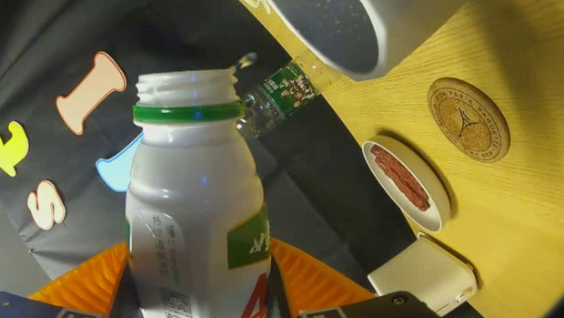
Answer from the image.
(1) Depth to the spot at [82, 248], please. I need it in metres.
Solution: 0.870 metres
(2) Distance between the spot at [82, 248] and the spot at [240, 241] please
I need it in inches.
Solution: 43.2 inches
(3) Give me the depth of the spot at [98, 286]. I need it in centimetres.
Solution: 8.4 centimetres
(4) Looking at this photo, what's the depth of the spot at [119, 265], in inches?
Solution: 4.0 inches
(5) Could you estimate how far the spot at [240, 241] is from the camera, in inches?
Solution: 3.8 inches
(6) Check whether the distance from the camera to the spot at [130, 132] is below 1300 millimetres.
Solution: yes
